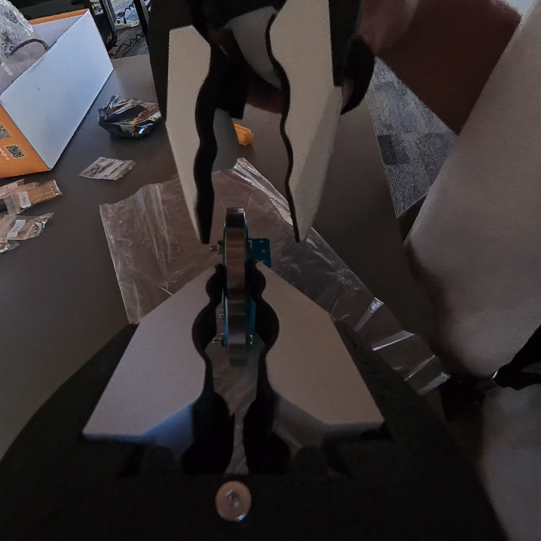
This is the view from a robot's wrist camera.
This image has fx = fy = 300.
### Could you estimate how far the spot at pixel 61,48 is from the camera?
Roughly 41.7 cm.

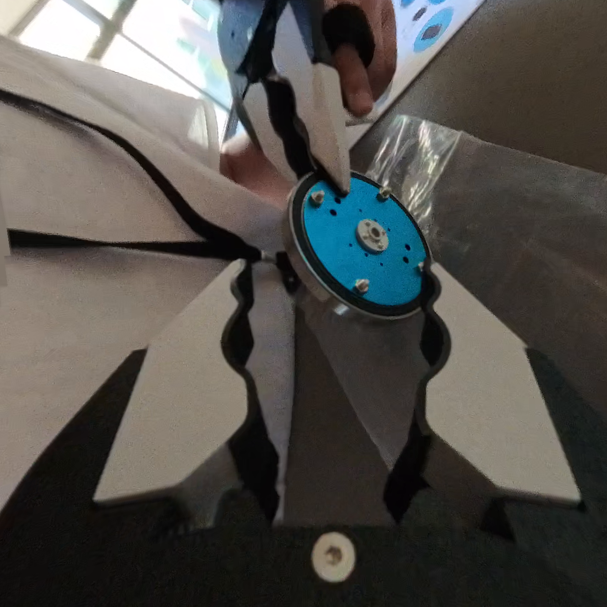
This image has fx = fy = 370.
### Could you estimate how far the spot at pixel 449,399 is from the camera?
Roughly 7.5 cm.

